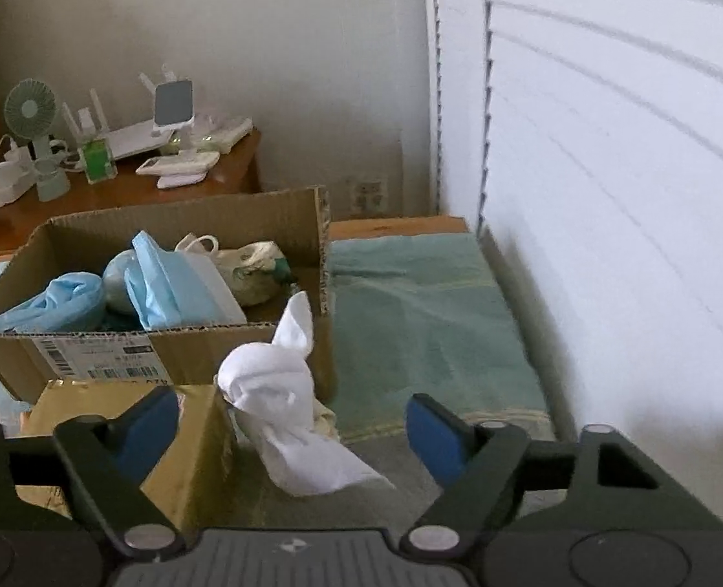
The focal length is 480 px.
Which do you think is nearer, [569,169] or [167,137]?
[569,169]

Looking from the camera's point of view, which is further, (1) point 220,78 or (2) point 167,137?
(1) point 220,78

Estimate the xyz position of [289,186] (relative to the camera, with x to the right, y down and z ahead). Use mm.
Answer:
(-146, -220, 969)

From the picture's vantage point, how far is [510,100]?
1.092ft

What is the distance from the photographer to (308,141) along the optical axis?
91.2 centimetres

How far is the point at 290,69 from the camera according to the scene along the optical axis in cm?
82.3

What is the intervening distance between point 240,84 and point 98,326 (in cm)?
68.4

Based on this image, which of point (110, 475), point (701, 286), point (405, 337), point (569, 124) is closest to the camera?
point (110, 475)

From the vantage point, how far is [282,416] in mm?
197

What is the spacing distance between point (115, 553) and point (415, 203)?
0.972 metres

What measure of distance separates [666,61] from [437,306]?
0.717 feet

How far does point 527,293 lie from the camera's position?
0.340 metres

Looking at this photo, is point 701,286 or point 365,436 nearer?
point 701,286

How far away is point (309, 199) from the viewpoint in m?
0.329

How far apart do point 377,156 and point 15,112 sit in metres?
0.685

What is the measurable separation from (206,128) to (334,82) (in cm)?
26.0

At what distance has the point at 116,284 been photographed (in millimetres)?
293

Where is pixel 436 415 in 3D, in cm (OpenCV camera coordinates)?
(1.9, 2.9, 11.4)

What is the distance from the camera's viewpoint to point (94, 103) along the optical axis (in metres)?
0.808

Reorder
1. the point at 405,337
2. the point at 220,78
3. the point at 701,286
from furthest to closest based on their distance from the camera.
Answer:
1. the point at 220,78
2. the point at 405,337
3. the point at 701,286

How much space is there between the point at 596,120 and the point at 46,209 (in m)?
0.767

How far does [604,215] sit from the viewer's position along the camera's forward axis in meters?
0.216

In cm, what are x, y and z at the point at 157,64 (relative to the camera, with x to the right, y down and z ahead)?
(-37.9, -44.4, 79.0)
